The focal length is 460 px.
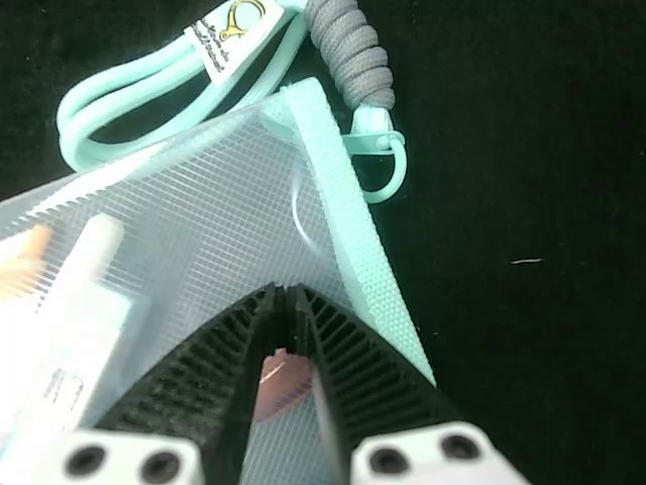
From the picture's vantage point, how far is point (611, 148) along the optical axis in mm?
142

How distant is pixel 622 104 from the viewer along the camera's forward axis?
0.14m

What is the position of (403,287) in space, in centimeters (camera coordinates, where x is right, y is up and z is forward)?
(2.6, -1.6, 14.1)

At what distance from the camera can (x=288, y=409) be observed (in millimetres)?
136

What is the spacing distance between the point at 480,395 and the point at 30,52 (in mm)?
180

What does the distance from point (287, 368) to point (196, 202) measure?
0.06 meters

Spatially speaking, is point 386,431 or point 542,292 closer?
point 386,431

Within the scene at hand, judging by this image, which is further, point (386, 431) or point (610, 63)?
point (610, 63)

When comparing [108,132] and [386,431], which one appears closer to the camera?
[386,431]

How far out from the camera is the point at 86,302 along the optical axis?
0.443 ft

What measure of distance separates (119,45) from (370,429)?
13.9 cm

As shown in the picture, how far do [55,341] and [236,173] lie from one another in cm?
7.2

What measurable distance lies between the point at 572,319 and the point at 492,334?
0.02 metres

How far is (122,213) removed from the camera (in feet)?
0.45

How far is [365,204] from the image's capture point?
13.2cm

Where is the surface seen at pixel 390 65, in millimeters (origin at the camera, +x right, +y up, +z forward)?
(23, 55, 147)

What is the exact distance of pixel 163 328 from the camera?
13.9 centimetres

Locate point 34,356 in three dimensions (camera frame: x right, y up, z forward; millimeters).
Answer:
(-82, -35, 134)

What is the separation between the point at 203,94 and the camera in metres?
0.14

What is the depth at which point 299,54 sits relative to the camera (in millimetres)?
149

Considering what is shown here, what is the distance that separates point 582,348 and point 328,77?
114mm
